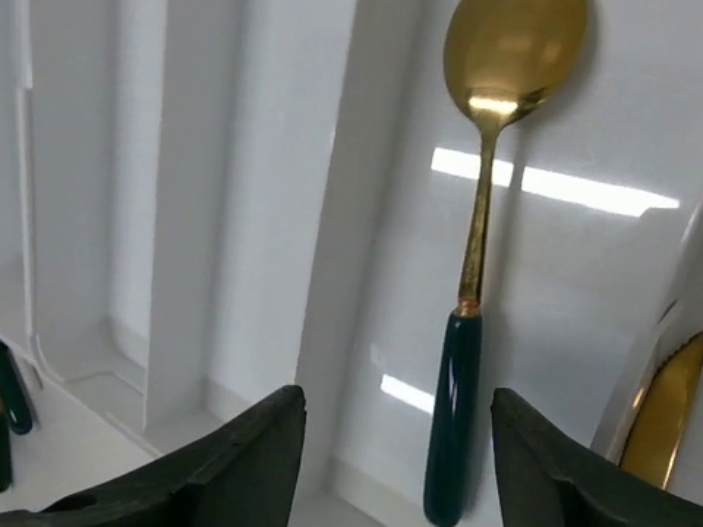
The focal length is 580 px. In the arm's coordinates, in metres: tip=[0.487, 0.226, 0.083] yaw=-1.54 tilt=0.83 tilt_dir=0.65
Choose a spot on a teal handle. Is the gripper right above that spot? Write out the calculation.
Teal handle: pixel (459, 371)
Going straight down, the gripper lands at: (471, 362)
Offset right in the picture ≈ -0.003 m
Offset up in the picture ≈ -0.003 m
Picture right, in the arm's axes = (cos(yaw), sin(yaw)) = (cos(-1.54), sin(-1.54)) = (0.031, -1.000)
Picture up, in the arm's axes = (-sin(yaw), cos(yaw)) = (1.000, 0.031)
Move = offset right × picture right + offset up × picture up = -0.003 × (0.031, -1.000) + (-0.003) × (1.000, 0.031) = (-0.003, 0.003) m
Goal = tip + move = (0.487, 0.226) + (-0.003, 0.003) = (0.484, 0.229) m
Distance to move = √((-0.003)² + 0.003²) = 0.004 m
Lined up (within 0.02 m)? 0.004 < 0.02, so yes
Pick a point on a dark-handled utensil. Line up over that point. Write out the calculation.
Dark-handled utensil: pixel (514, 31)
Going straight down, the gripper lands at: (471, 362)
Offset right in the picture ≈ 0.013 m
Offset up in the picture ≈ 0.096 m
Picture right, in the arm's axes = (cos(yaw), sin(yaw)) = (cos(-1.54), sin(-1.54)) = (0.031, -1.000)
Picture up, in the arm's axes = (-sin(yaw), cos(yaw)) = (1.000, 0.031)
Move = offset right × picture right + offset up × picture up = 0.013 × (0.031, -1.000) + 0.096 × (1.000, 0.031) = (0.096, -0.010) m
Goal = tip + move = (0.487, 0.226) + (0.096, -0.010) = (0.583, 0.216) m
Distance to move = √(0.096² + (-0.010)²) = 0.097 m
Lined up before moving (within 0.02 m)? 0.097 ≥ 0.02, so no
